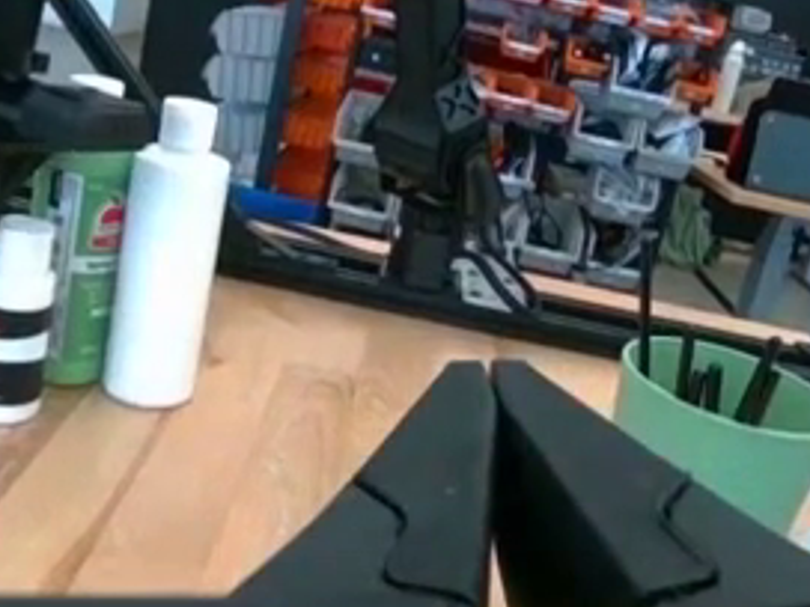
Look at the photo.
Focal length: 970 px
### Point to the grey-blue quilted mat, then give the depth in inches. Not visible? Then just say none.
none

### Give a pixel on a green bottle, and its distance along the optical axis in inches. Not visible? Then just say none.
(90,260), 19.3 in

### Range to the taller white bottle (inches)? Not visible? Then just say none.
19.3

